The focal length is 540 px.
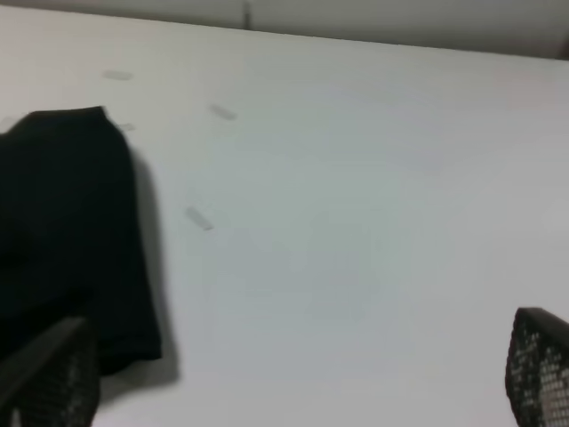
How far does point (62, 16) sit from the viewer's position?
676mm

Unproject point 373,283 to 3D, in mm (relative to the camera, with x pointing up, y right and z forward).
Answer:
(-55, 69, 431)

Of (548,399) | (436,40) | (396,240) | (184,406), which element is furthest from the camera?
(436,40)

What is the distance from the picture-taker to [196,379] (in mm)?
368

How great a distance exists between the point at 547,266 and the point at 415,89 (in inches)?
10.18

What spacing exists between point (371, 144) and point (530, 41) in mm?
305

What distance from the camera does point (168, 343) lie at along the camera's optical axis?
386 millimetres

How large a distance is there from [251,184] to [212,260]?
0.095 meters

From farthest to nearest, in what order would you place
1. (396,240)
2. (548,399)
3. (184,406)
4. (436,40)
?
(436,40) → (396,240) → (184,406) → (548,399)

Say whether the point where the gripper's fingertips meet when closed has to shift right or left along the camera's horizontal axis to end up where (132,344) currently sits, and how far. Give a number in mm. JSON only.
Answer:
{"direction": "left", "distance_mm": 101}

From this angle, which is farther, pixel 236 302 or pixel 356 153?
pixel 356 153

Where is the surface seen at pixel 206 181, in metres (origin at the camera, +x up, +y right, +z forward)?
(0.030, -0.074, 0.503)

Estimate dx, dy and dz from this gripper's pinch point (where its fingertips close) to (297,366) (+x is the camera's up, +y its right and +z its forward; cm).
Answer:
(-7.6, 0.5, 25.8)

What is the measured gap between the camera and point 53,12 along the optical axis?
0.680m

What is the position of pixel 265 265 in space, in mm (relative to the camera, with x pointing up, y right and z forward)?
(-42, -17, 439)

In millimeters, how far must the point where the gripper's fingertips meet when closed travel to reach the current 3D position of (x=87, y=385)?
46

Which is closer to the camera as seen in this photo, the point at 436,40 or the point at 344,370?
the point at 344,370

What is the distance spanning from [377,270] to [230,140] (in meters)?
0.206

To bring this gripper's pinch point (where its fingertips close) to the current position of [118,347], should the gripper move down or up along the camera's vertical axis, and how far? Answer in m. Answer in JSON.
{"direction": "down", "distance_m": 0.055}

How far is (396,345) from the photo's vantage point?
0.393 meters

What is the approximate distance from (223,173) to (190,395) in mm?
219

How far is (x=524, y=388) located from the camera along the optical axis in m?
0.121

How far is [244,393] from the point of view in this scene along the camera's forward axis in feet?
1.190

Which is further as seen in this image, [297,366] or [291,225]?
[291,225]

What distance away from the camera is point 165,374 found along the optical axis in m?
0.369

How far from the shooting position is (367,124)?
572mm

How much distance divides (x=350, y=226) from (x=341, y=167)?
0.076 meters
